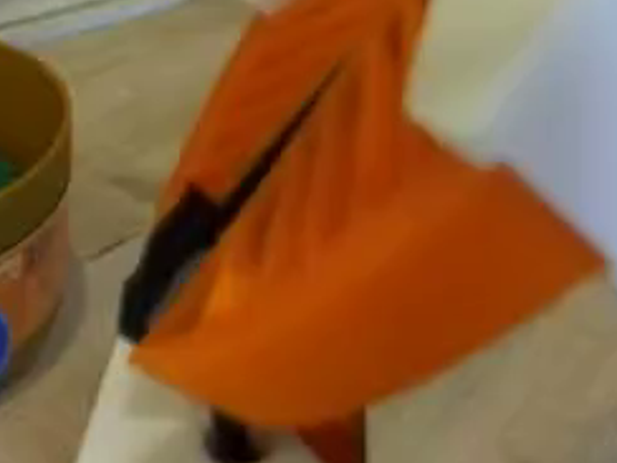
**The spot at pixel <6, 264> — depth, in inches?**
12.5 inches from the camera.

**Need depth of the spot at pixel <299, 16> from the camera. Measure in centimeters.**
About 16.6 centimeters from the camera.

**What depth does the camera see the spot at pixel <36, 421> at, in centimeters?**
It's about 35.7 centimeters away.

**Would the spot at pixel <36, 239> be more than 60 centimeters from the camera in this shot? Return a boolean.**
false

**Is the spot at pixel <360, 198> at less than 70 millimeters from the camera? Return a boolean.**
false

